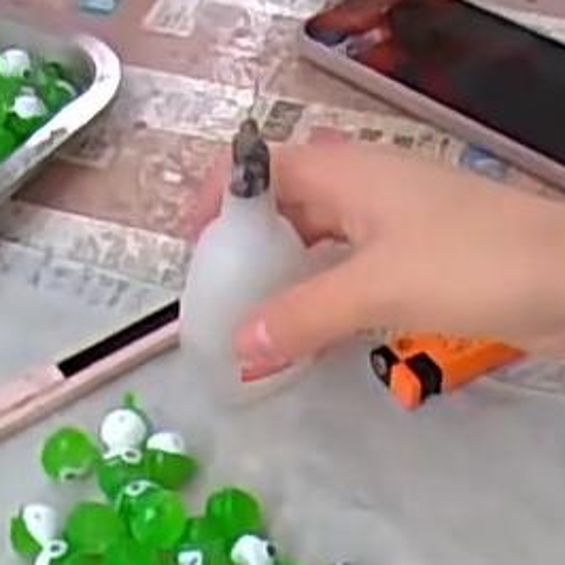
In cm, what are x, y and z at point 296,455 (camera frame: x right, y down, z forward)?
(0.4, 5.4, 39.8)

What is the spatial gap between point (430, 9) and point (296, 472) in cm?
25.4

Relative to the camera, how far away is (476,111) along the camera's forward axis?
1.662 feet

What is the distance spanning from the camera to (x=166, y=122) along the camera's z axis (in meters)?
0.52

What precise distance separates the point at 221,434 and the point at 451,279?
10.2 centimetres

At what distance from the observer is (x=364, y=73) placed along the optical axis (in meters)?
0.53

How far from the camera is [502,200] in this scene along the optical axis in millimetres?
348

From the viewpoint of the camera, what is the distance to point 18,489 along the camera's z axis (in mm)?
387

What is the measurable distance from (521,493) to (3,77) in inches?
10.42

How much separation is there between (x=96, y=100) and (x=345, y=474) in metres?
0.20

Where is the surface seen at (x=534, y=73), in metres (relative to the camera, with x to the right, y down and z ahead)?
(0.104, -0.087, 0.518)

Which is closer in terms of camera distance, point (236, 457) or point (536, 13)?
point (236, 457)

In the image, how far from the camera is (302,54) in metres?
0.55

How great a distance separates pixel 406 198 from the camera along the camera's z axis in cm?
35.3

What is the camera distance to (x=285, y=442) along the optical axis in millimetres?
402

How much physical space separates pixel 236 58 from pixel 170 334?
0.593ft

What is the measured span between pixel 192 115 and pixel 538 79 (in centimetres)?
14.5

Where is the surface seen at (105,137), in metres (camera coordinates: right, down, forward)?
(-0.073, -0.060, 0.516)

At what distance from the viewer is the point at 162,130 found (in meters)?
0.52
